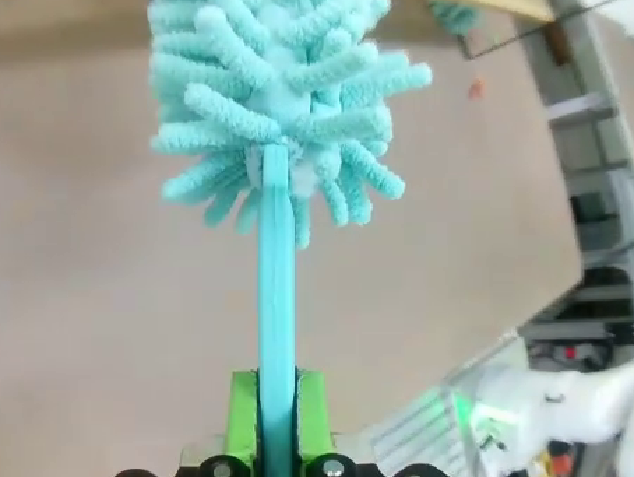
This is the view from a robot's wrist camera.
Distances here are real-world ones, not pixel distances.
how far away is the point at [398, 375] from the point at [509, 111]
They're about 48.0 cm apart.
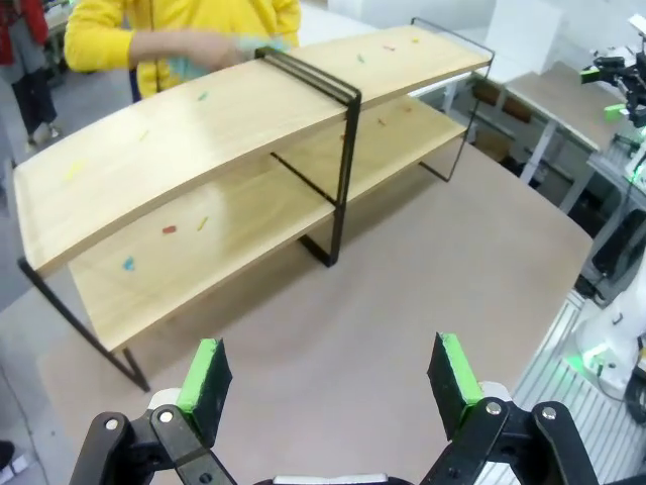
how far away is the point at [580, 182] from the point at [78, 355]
They're about 208.0 cm apart.
